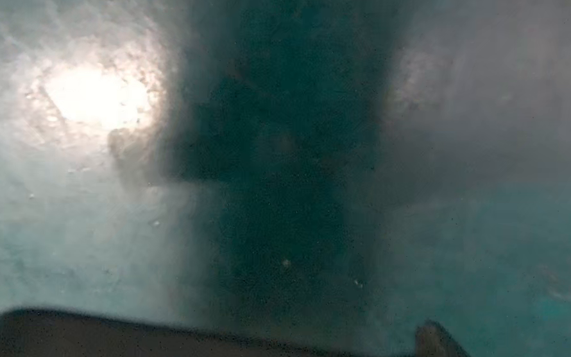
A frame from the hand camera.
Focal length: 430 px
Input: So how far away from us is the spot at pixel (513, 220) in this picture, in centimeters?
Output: 12.7 centimeters
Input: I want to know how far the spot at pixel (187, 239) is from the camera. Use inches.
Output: 5.2 inches
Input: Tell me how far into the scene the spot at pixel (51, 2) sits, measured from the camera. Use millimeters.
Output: 88 millimeters
